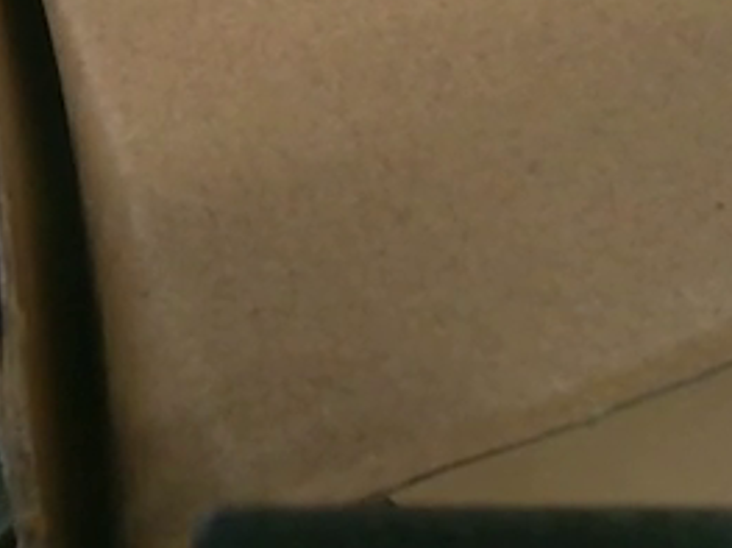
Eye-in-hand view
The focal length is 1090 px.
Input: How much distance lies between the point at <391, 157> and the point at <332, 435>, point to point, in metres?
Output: About 0.017m.
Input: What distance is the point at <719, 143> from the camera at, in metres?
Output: About 0.066m.
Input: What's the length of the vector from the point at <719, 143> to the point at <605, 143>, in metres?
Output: About 0.006m.
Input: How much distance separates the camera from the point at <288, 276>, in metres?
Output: About 0.062m.
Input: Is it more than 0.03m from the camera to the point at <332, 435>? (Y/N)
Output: Y.
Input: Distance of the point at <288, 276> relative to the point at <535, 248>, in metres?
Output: About 0.014m.
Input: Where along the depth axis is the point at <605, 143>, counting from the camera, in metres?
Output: About 0.065m.
